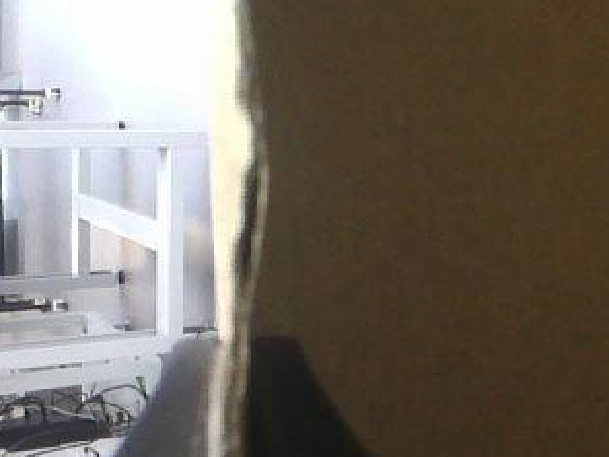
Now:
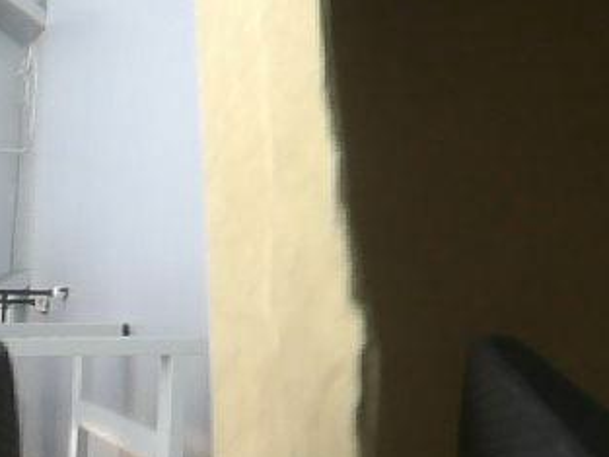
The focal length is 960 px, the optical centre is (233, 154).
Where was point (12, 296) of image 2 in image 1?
[5, 97]
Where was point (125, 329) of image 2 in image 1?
[120, 125]
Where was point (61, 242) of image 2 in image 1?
[50, 41]
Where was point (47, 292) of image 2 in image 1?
[40, 93]
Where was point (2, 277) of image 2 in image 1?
out of view
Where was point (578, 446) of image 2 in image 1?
on the gripper
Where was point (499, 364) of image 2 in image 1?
on the gripper
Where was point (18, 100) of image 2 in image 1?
out of view
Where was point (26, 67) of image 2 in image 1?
out of view
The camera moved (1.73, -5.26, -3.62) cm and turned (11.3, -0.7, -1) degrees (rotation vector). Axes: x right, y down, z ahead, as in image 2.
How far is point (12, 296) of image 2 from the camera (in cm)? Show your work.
Same point in image 1: (5, 97)
Lens distortion: small
With the camera's turn undone = (5, 97) rotated by (-11.3, 0.7, 1) degrees = (15, 283)
Parallax in y = 283 − 296 = -13 px
Pixels from centre = 283 − 154 = 129 px
Depth = (focal length × move down − pixels from centre × move ahead) / parallax = (960 × (-5.26) − 129 × (-3.62)) / (-13) = (-5049.6 − (-466.98)) / (-13) = -4582.62 / (-13) = 352.5 cm
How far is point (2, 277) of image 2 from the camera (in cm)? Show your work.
Same point in image 1: out of view, so can't triangulate
Depth ≈ 381.2 cm
